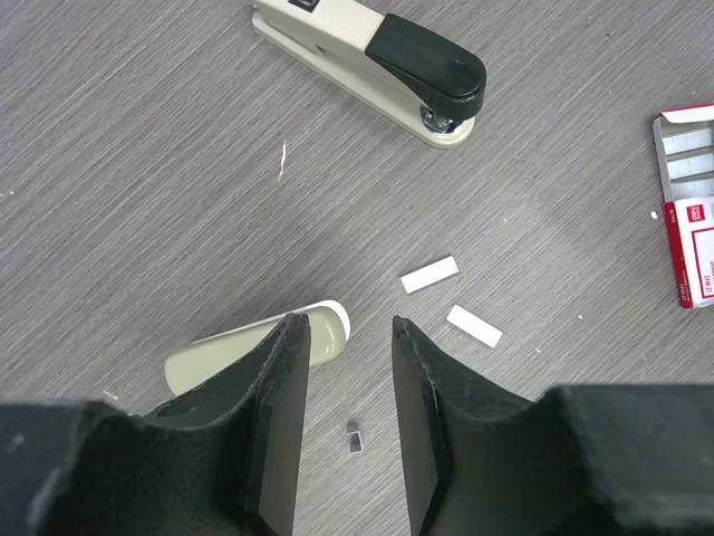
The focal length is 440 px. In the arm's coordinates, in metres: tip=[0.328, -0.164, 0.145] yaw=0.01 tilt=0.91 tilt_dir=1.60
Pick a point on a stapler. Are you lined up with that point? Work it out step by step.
Stapler: at (425, 83)
Spot straight below the gripper: (354, 306)
Gap right in the image ≈ 0.037 m
Gap up in the image ≈ 0.115 m
Image right, in the arm's axes = (cos(yaw), sin(yaw)) = (cos(0.01), sin(0.01)) = (1.000, 0.010)
Image up, in the arm's axes = (-sin(yaw), cos(yaw)) = (-0.010, 1.000)
Move = gap right × image right + gap up × image up = 0.037 × (1.000, 0.010) + 0.115 × (-0.010, 1.000) = (0.036, 0.115) m
Goal = tip + move = (0.328, -0.164) + (0.036, 0.115) = (0.364, -0.049) m
Distance to move = √(0.036² + 0.115²) = 0.121 m
Lined up (within 0.02 m)? 0.121 ≥ 0.02, so no
